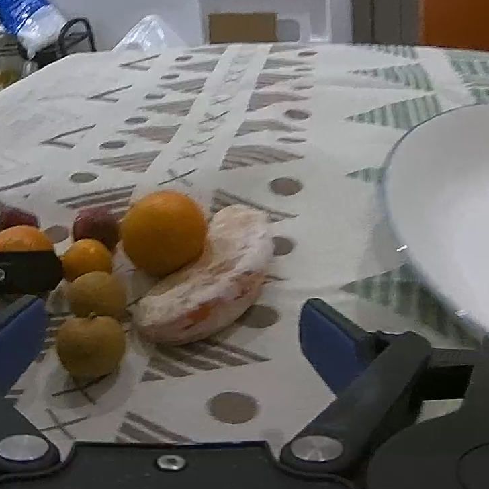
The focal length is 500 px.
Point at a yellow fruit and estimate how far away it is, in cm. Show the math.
Pixel: (95, 293)
Edges: (66, 292), (126, 296)
Size in the image = sqrt((126 - 66)**2 + (296 - 292)**2) = 60 px
True size ~ 2.6 cm
Distance from the camera = focal length * true size / size in the image = 500 * 2.6 / 60 = 21.7 cm
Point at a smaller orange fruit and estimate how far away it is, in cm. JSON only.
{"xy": [87, 256], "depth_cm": 23.1}
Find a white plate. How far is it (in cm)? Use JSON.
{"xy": [475, 187], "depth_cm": 23.2}
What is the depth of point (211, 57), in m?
0.492
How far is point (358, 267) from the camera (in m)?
0.214
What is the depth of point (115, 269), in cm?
25.0
